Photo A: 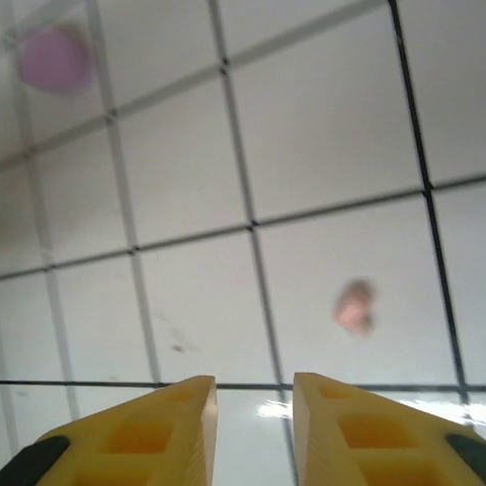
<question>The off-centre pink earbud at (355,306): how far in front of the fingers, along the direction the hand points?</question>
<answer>About 4.5 inches</answer>
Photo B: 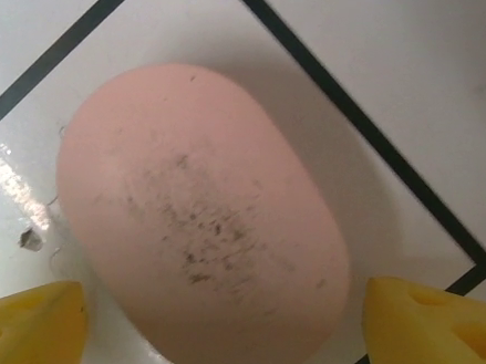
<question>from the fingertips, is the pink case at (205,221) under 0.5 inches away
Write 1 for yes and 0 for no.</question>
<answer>0</answer>
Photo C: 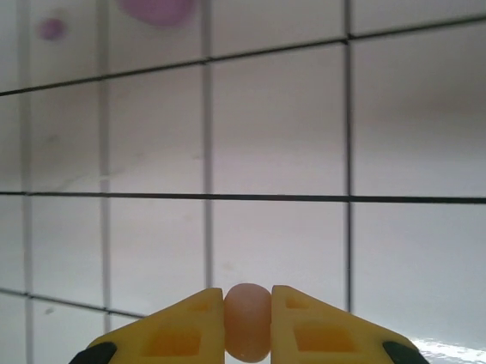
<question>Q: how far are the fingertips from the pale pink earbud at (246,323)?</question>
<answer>About 0.5 inches</answer>
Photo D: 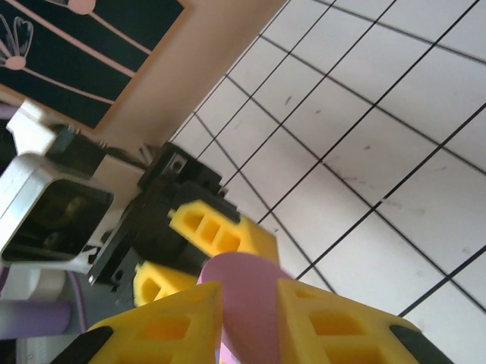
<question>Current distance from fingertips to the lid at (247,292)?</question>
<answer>About 0.2 inches</answer>
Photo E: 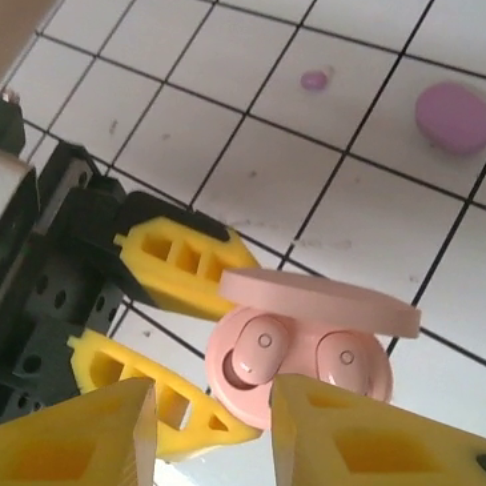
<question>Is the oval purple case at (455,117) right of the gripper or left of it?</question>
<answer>Right</answer>
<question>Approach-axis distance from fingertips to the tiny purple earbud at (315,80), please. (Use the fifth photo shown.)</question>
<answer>About 15.3 inches</answer>
